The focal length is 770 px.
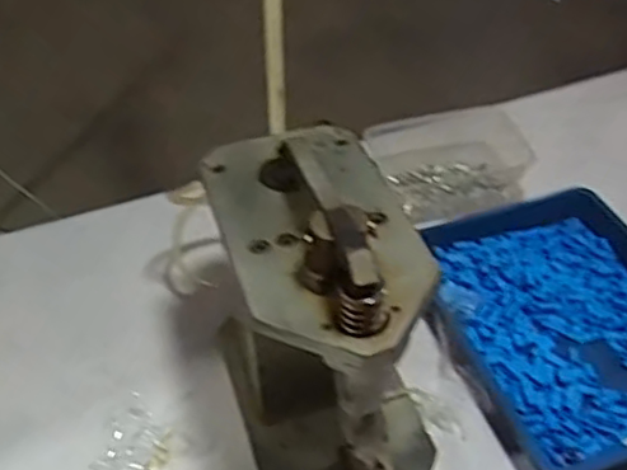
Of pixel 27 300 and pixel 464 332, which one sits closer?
pixel 464 332

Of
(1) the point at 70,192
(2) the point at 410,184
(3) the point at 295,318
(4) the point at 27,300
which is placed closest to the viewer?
(3) the point at 295,318

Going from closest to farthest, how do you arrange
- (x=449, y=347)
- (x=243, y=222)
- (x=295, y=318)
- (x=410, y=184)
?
1. (x=295, y=318)
2. (x=243, y=222)
3. (x=449, y=347)
4. (x=410, y=184)

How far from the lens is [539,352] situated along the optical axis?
2.431 feet

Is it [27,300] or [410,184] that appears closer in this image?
[27,300]

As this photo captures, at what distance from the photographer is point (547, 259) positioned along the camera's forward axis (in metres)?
0.840

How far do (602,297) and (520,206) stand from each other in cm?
14.2

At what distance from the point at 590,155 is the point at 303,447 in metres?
0.550

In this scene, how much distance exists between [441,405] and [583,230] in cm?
28.7

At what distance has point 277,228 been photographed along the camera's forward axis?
573 mm

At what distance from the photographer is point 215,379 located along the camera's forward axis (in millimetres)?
728

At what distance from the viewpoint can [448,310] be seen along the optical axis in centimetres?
76.0

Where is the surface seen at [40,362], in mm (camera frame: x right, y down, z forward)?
(-282, 132, 781)

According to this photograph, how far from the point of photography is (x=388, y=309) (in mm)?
507

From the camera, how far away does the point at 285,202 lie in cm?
57.9

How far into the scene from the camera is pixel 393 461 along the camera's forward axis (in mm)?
650

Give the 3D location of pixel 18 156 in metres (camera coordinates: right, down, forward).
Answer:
(-0.856, -0.226, 2.225)

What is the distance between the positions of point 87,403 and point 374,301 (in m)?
0.371

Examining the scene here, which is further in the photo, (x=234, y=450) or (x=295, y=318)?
(x=234, y=450)

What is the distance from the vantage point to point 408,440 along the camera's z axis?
668mm

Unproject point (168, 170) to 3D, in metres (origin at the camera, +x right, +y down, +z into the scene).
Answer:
(-0.402, -0.176, 2.140)

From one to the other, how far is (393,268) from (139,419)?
0.311 metres

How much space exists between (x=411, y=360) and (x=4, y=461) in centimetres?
38.7
